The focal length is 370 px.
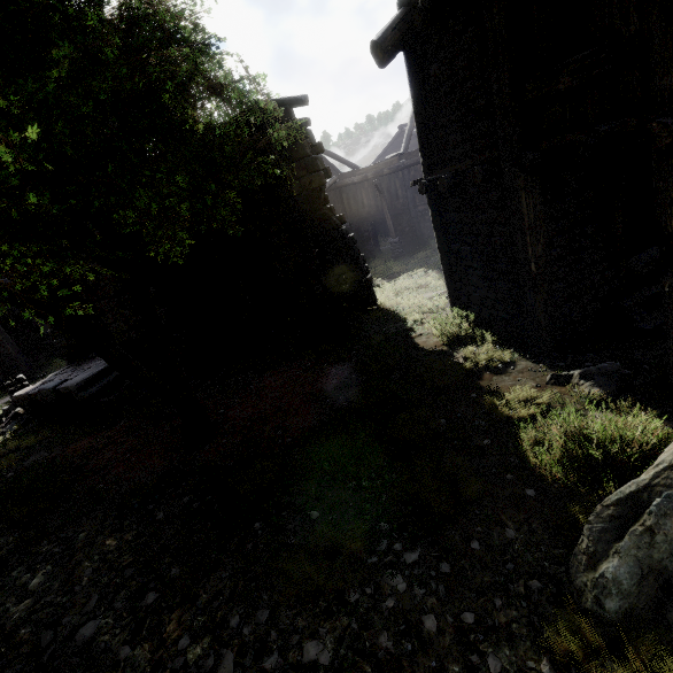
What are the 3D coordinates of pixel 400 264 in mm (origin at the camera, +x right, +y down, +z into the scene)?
(3618, -4066, 20357)

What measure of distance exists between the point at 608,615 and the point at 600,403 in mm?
3217

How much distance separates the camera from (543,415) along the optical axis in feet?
17.6

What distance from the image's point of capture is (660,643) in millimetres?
2739

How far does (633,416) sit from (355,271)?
10.4m

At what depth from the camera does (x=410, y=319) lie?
11.2 meters

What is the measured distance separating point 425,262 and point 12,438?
17932mm

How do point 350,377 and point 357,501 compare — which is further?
point 350,377

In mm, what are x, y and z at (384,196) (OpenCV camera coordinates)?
(2780, -8031, 20692)

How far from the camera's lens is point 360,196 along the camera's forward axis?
77.2ft

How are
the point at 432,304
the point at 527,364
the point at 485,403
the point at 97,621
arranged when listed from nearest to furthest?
the point at 97,621 → the point at 485,403 → the point at 527,364 → the point at 432,304

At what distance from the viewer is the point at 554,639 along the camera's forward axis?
9.62 feet

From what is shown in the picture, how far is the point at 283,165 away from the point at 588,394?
7956mm

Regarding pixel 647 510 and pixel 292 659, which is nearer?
pixel 647 510

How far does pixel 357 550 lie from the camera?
13.7 feet

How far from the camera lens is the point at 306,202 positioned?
9915 millimetres

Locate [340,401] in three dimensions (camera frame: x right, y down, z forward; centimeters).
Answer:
(11, 133, 773)

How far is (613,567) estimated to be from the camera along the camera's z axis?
9.54 ft

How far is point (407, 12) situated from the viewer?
20.6 ft

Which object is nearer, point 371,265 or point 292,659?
point 292,659

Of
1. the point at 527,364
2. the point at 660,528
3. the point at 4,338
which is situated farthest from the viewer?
the point at 4,338

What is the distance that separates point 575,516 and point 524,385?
9.26 ft

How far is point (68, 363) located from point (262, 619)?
15126mm
